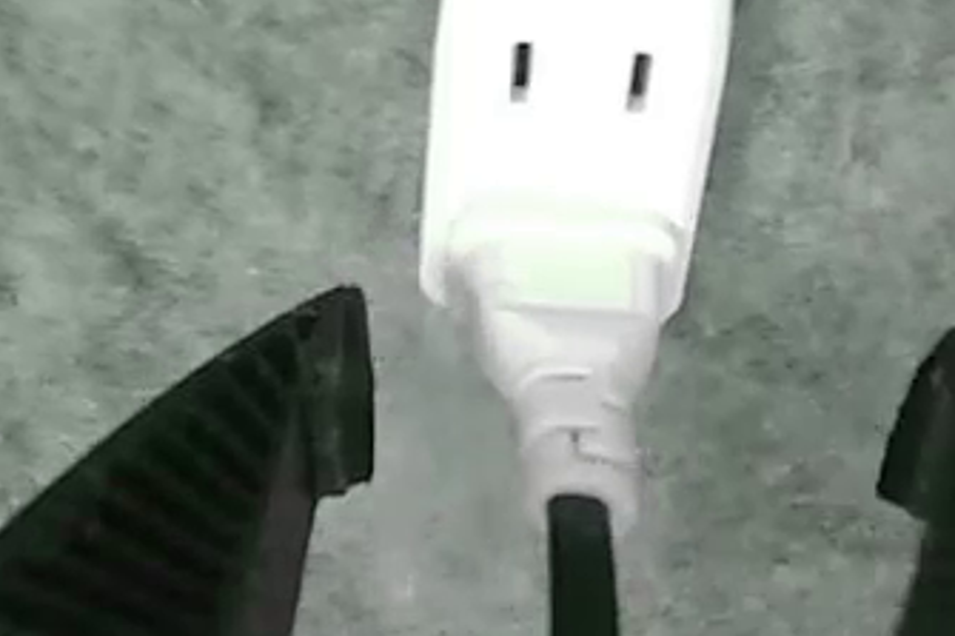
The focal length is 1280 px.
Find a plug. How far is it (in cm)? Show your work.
Pixel: (582, 44)
Endpoints: (431, 132), (707, 170)
Size in pixels = √((707 − 431)² + (170 − 132)²) = 279 px
Actual size ≈ 3.0 cm
Distance = focal length × actual size / size in pixels = 1280 × 3.0 / 279 = 13.8 cm
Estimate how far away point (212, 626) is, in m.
0.089
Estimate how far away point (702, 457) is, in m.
0.179
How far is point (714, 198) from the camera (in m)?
0.159
